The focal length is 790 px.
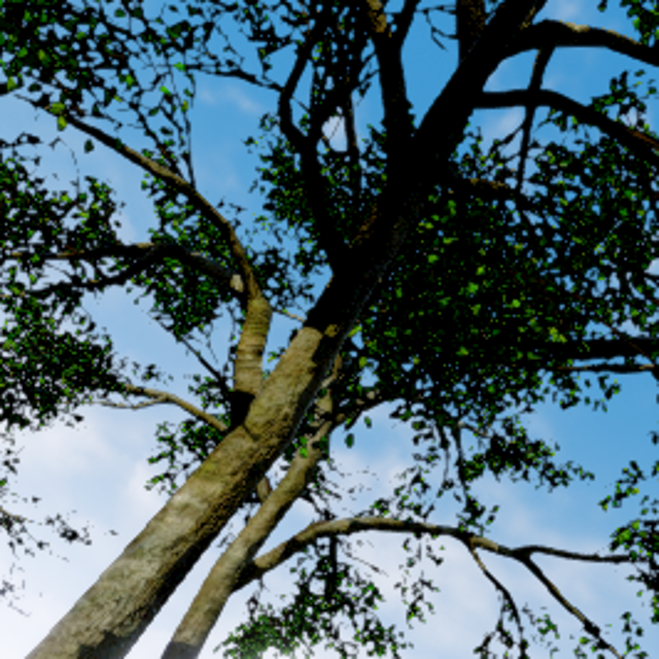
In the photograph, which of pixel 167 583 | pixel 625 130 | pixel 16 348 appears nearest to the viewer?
pixel 167 583

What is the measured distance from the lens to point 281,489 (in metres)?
23.8

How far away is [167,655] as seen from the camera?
2043 cm

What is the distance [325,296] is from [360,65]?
2.49m

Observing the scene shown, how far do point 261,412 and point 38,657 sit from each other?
3320 millimetres

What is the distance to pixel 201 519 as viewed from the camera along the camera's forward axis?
24.4 ft

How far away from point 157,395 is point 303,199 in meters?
16.6

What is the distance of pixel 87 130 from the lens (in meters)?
9.72

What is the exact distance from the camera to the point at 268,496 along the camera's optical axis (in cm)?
2393

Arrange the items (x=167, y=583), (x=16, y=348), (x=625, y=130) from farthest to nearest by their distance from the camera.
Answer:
1. (x=16, y=348)
2. (x=625, y=130)
3. (x=167, y=583)

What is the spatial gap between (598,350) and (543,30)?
592 cm

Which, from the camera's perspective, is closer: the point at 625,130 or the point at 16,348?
the point at 625,130

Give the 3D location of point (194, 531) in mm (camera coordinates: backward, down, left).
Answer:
(-7351, 1973, 1315)

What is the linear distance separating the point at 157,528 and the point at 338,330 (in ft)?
11.4

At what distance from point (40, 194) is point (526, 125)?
10.6 meters

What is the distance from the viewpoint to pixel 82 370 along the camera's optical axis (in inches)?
1025

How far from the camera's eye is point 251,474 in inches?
314

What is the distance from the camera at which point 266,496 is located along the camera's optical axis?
24110mm

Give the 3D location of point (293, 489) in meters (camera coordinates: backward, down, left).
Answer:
(-23.86, 5.05, 1.17)

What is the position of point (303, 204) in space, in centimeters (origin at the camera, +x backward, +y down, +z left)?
(-1680, -239, 59)

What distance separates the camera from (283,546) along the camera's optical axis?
23262 millimetres

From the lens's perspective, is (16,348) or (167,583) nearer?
(167,583)
